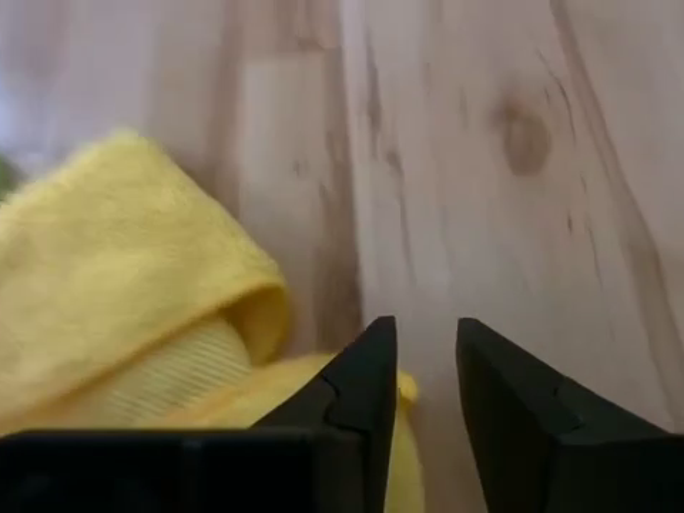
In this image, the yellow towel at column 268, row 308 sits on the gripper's left.
